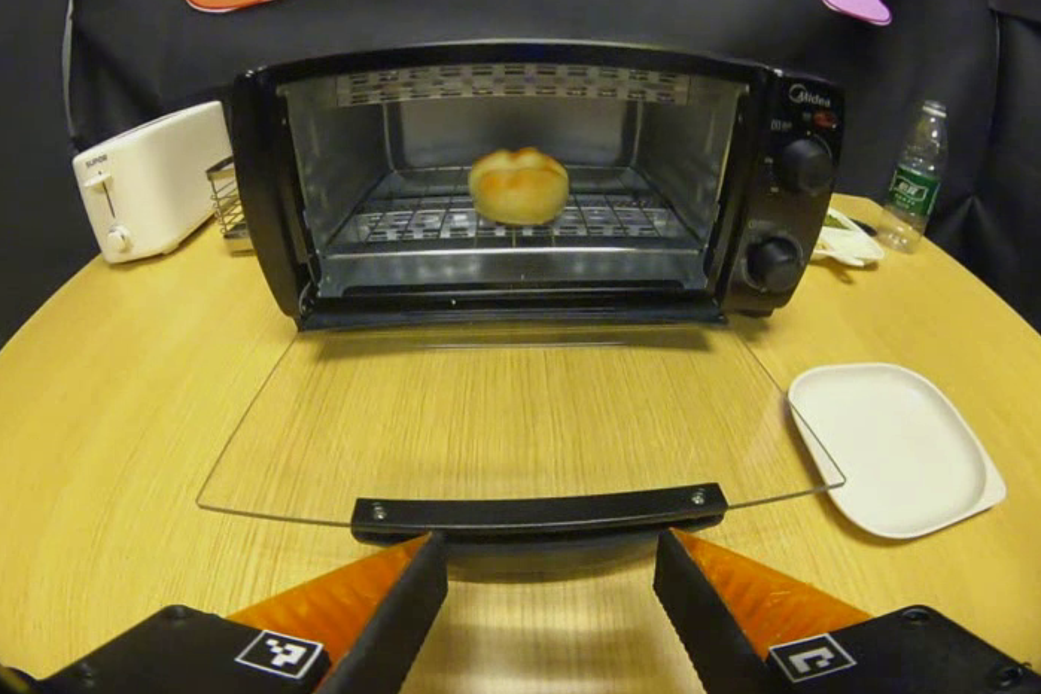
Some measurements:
**Question:** Which horizontal direction in the frame leads the round golden bread roll to the empty white square plate located at (895, 449)?
**Answer:** Right

**Question:** Seen in the photo, is the round golden bread roll positioned left or right of the green label?
**Answer:** Left

**Question:** Where is the empty white square plate located at (895, 449) vertically in the frame compared to the round golden bread roll, up or down?
**Answer:** Down

**Question:** Is a finger opening of 15 cm too small for the round golden bread roll?
**Answer:** No

**Question:** Against the empty white square plate located at (895, 449) as a reference, what is the depth of the green label relative to the camera? Answer farther or closer.
**Answer:** Farther

**Question:** Starting from the green label, which way in the image do you go to reach the empty white square plate located at (895, 449): up or down?
**Answer:** Down

